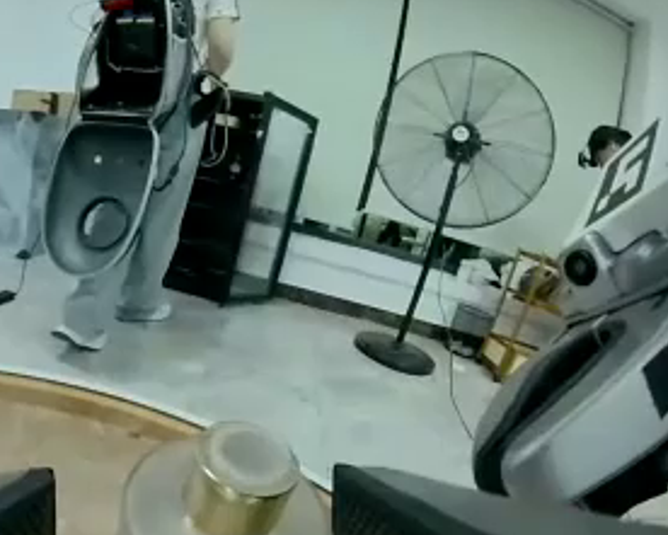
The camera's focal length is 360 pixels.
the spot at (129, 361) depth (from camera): 1.02m
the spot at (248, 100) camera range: 1.66m
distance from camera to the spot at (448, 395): 1.66m
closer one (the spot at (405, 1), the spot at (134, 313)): the spot at (134, 313)
